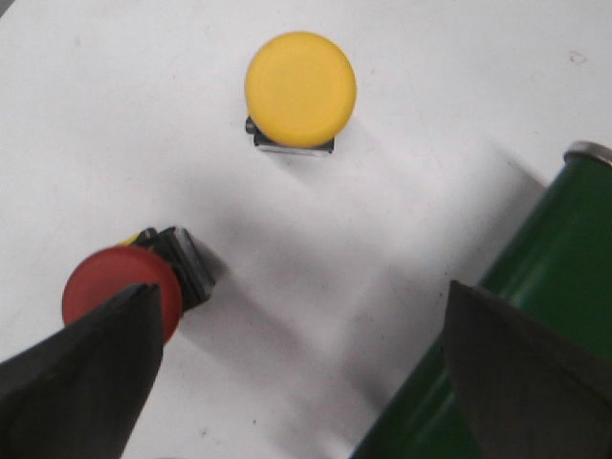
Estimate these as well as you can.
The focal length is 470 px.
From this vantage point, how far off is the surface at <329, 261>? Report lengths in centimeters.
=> 23.6
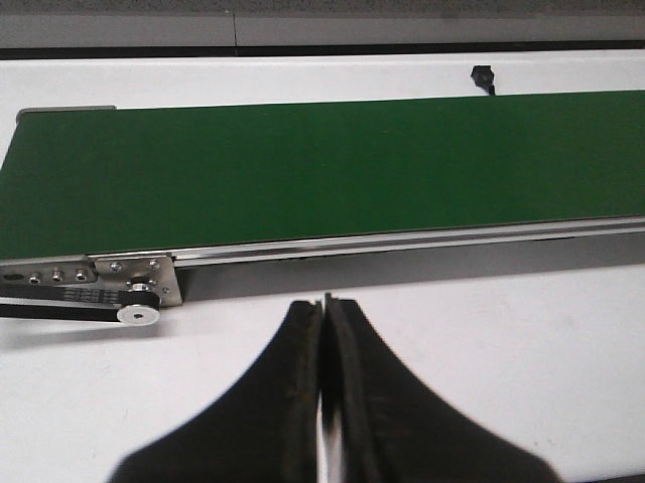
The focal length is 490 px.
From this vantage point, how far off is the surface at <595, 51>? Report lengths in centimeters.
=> 65.6
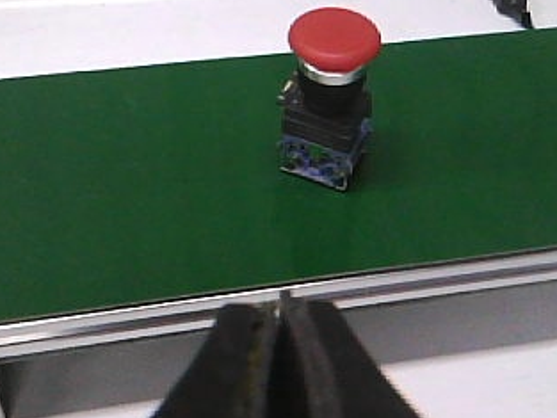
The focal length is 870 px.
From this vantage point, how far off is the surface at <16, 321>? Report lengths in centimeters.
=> 34.1
